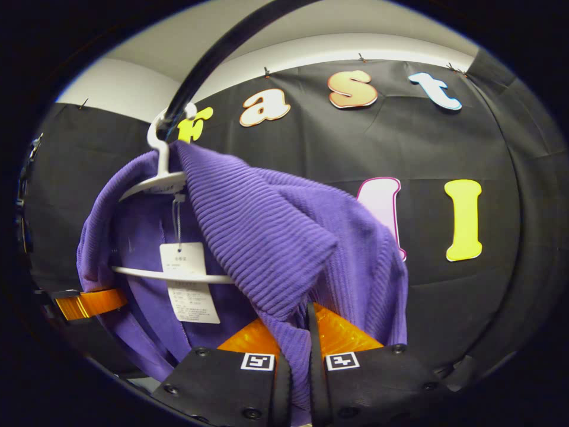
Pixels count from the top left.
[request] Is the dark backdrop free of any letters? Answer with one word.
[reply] No
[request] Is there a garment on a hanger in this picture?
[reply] Yes, there is.
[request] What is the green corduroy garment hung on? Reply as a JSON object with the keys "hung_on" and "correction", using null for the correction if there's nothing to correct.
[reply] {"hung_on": "a white hanger", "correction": "The corduroy garment is purple, not green."}
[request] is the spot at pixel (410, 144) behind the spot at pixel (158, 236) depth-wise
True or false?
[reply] True.
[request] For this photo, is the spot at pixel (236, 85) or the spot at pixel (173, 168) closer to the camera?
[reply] Looks like the spot at pixel (173, 168).
